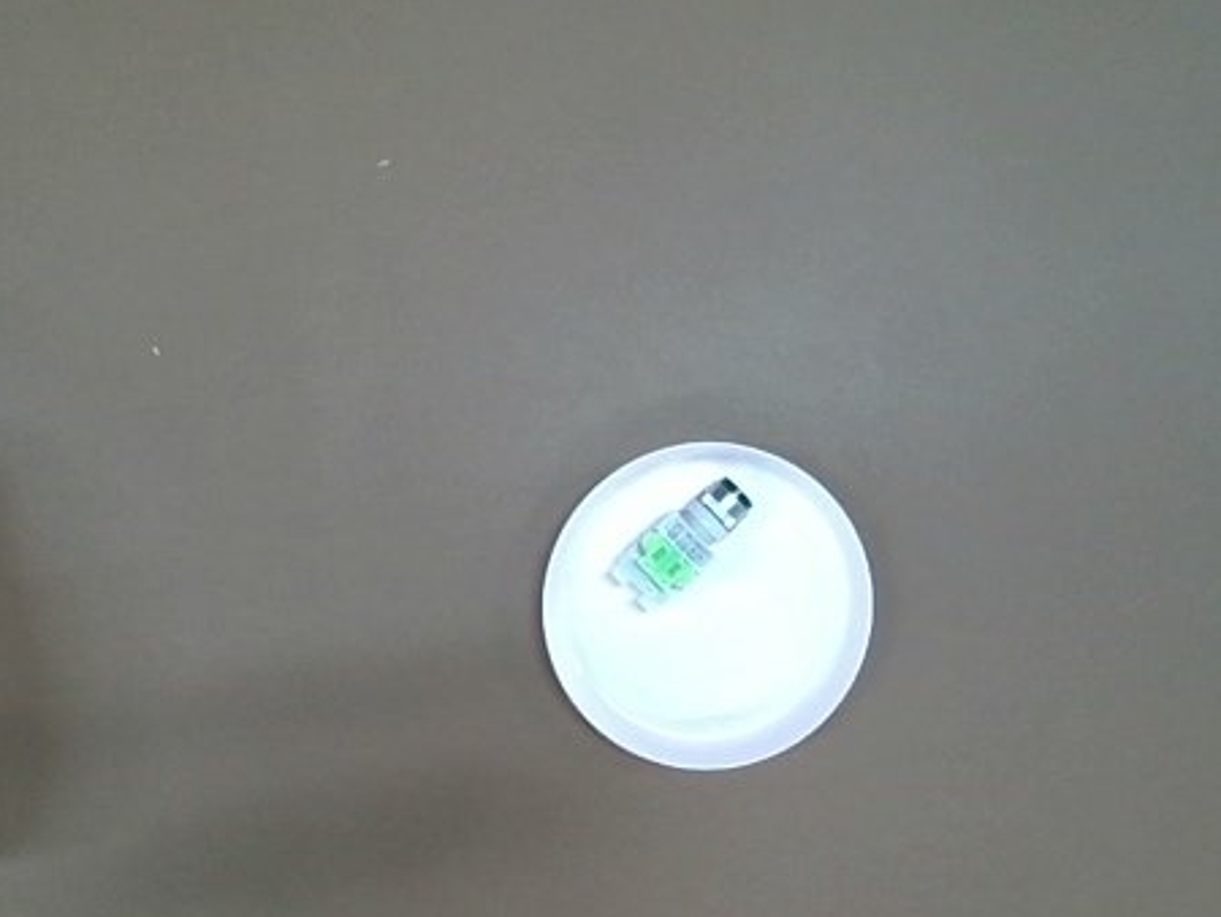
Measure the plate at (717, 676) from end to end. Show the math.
True span ≈ 18.4 cm
Edge pixels: (544, 606), (872, 606)
Span in the image = 872 - 544 = 328 px
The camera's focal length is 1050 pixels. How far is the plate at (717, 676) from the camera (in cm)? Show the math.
Distance = focal length * true span / span in the image = 1050 * 18.4 / 328 = 58.9 cm
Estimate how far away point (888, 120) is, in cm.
57.4
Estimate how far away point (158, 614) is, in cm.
61.0
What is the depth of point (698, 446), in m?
0.578
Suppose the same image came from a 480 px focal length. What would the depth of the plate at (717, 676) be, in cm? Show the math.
Distance = focal length * true span / span in the image = 480 * 18.4 / 328 = 26.9 cm
